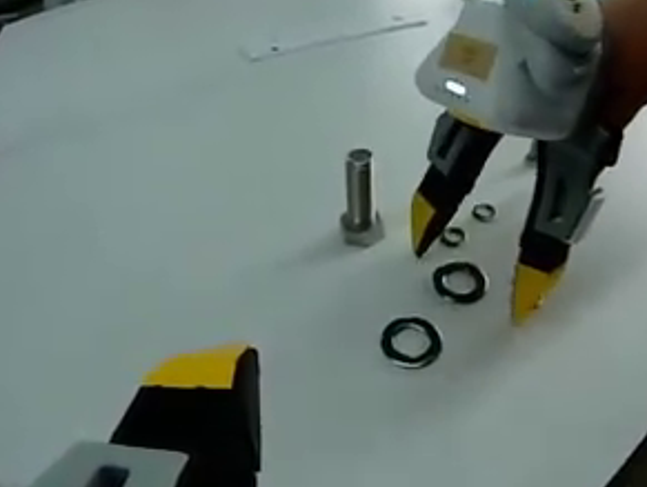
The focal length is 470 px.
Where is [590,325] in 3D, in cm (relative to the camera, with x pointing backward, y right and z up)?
(-26.0, 16.2, -5.8)

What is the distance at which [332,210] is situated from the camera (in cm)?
36.0

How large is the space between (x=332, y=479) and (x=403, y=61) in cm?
49.6

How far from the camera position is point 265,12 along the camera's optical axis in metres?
0.722

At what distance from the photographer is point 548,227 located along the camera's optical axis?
22.8 centimetres

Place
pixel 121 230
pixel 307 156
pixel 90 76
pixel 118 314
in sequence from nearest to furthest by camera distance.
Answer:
pixel 118 314, pixel 121 230, pixel 307 156, pixel 90 76

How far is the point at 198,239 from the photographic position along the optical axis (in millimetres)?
345

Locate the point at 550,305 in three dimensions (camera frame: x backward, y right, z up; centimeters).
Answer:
(-27.6, 14.1, -4.4)

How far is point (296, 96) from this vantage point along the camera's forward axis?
0.494 metres

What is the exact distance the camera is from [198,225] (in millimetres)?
355

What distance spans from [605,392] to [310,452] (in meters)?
0.165

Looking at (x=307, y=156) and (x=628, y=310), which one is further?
(x=307, y=156)

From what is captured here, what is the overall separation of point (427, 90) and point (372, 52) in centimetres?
43.3

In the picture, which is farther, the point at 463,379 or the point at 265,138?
the point at 265,138

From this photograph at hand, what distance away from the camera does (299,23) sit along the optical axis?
67.3 centimetres

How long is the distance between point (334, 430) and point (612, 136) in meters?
0.209

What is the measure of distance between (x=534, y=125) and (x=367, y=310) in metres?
0.161

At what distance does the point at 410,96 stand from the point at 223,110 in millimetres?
204

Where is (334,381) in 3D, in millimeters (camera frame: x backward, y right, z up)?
(-258, 3, -77)

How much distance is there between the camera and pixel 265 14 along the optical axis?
0.715 metres

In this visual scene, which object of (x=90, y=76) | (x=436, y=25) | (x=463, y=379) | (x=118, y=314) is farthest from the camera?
(x=436, y=25)

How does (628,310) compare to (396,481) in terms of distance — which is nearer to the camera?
(396,481)

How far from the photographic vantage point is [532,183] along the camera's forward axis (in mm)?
365
